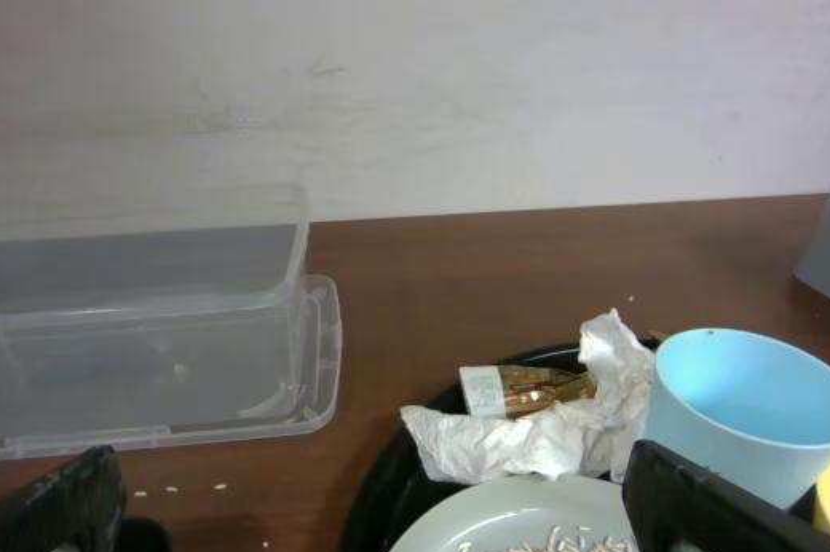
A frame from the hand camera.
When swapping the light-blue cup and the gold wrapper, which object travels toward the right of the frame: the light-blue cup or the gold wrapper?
the gold wrapper
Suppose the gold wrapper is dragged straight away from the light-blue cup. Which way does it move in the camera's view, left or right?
left
